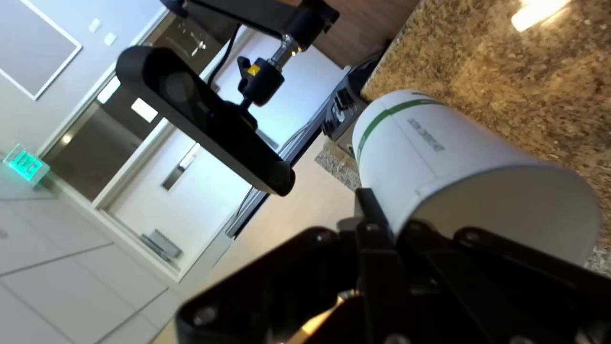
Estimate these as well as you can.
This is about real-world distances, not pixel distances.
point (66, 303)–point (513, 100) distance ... 3.26m.
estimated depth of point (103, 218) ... 4.07m.
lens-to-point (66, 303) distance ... 2.70m.
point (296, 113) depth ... 4.27m.
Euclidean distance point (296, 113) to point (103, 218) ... 2.56m.
